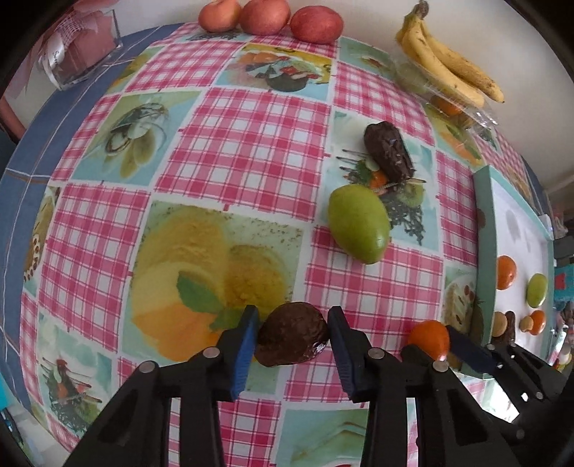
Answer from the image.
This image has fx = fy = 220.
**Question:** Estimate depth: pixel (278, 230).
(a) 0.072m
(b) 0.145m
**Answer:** b

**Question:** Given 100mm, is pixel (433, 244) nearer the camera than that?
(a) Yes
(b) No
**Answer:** b

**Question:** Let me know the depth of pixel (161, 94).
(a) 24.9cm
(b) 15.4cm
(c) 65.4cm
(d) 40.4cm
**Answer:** b

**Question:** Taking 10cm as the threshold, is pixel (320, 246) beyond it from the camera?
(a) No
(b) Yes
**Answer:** b

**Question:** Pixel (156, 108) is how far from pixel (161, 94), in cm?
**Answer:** 2.3cm

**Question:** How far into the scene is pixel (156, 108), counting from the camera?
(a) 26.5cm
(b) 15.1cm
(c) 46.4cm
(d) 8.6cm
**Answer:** b

